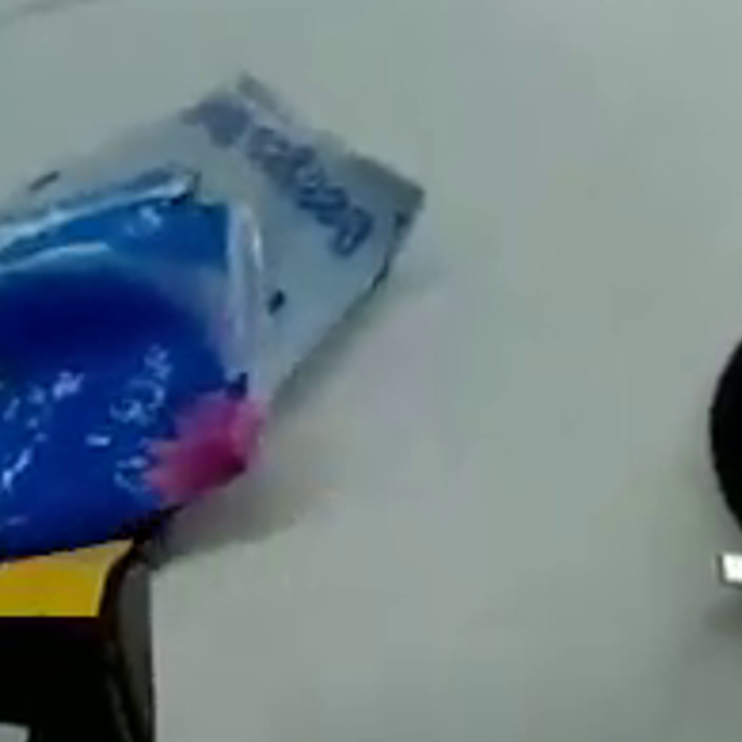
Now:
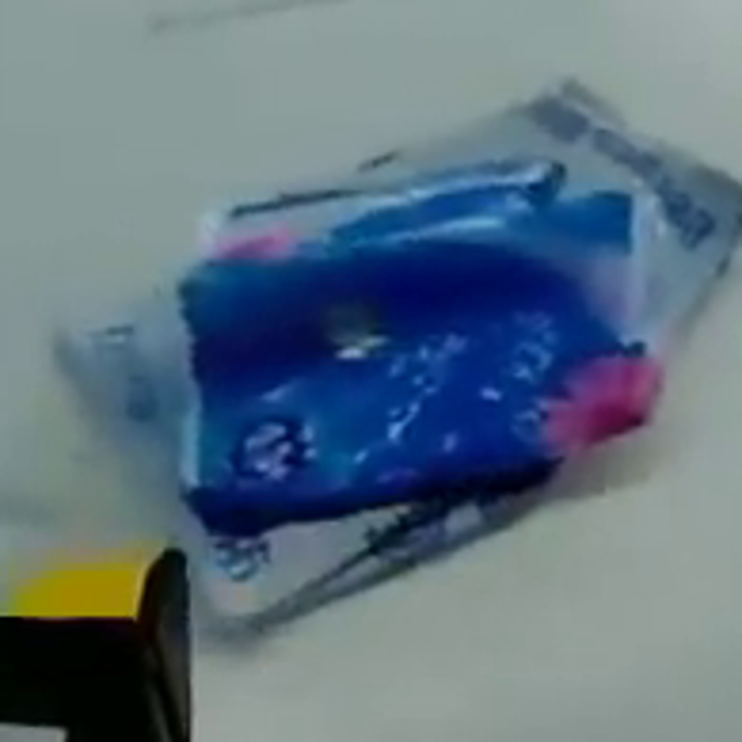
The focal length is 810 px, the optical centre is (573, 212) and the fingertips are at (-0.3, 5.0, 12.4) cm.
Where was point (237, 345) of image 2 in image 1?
out of view
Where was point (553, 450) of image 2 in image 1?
[163, 499]
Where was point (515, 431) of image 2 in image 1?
[118, 480]
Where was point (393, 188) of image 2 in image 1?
[38, 213]
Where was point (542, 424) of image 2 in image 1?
[147, 470]
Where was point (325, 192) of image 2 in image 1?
out of view
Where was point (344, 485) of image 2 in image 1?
out of view
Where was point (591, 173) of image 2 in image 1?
[225, 180]
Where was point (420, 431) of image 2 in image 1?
[30, 480]
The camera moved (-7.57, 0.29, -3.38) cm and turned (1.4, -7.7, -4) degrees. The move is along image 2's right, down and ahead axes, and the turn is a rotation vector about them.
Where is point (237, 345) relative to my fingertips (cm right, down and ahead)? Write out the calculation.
Match in image 1: out of view, so can't triangulate
Depth by eye ≈ 20.2 cm
Right of the camera ≈ -9.0 cm
Down from the camera ≈ 3.6 cm
Offset = (right, down, depth) - fingertips = (-9.0, 3.6, 20.2) - (-0.3, 5.0, 12.4) = (-8.7, -1.4, 7.8) cm
Between the fingers? no
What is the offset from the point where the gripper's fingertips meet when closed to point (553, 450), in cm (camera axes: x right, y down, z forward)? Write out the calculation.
Match in image 1: (163, 499)
Lens distortion: too large to triangulate
Depth by eye ≈ 21.0 cm
Right of the camera ≈ -0.5 cm
Down from the camera ≈ 6.4 cm
Offset = (right, down, depth) - fingertips = (-0.5, 6.4, 21.0) - (-0.3, 5.0, 12.4) = (-0.2, 1.4, 8.6) cm
Between the fingers? no
